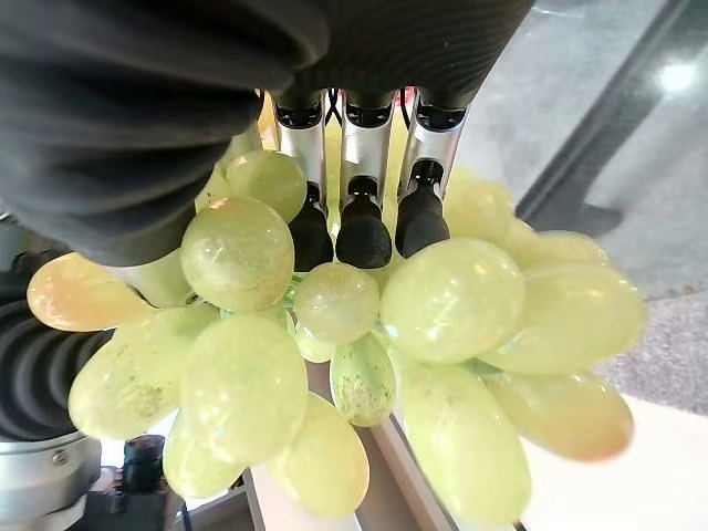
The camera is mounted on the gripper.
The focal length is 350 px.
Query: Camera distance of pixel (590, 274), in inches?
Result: I'd say 3.1 inches.
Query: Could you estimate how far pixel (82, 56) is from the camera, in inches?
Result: Close to 1.6 inches.
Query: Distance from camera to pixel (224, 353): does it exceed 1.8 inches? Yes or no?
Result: yes
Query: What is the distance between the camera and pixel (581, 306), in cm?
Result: About 7.6 centimeters from the camera.
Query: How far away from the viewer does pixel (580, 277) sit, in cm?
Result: The depth is 7.9 centimeters.
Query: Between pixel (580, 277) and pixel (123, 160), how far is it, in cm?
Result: I get 9.2 centimeters.
